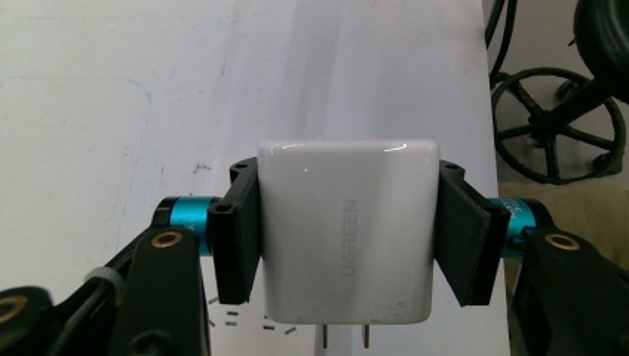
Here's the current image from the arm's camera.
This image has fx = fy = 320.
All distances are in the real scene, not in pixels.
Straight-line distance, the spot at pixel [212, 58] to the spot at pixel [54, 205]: 18.9 centimeters.
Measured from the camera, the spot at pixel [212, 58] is 30.3 centimeters away.
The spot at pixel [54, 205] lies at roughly 27.3 centimeters from the camera.
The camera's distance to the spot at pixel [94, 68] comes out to 31.0 centimeters.
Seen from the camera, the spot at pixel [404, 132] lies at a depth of 26.8 centimeters.
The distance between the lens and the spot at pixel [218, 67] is 30.0 centimeters.
